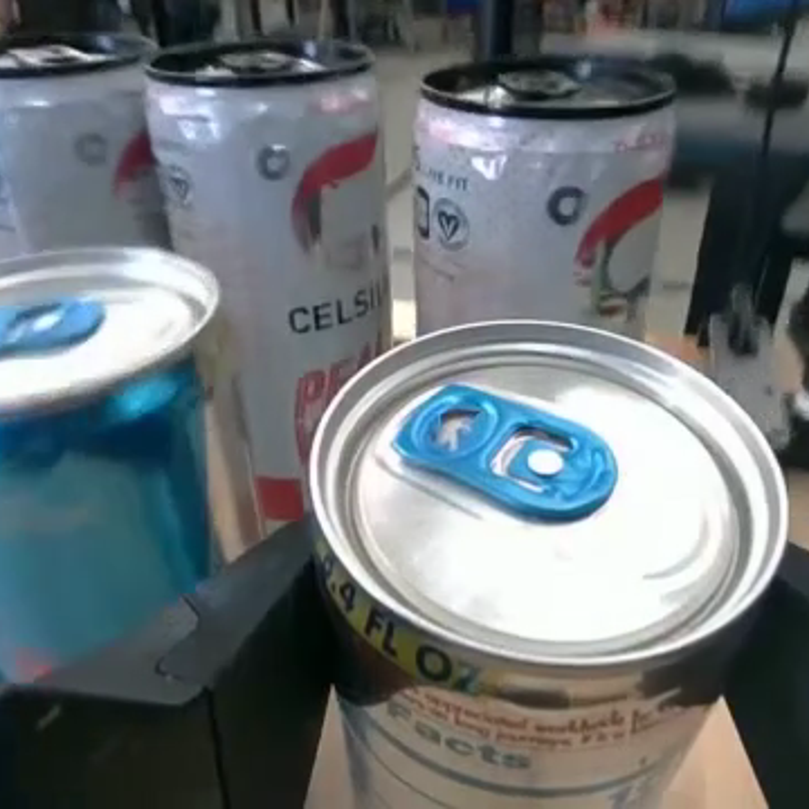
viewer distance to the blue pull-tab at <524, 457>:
8.0 cm.
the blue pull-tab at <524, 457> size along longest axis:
2.3 cm.
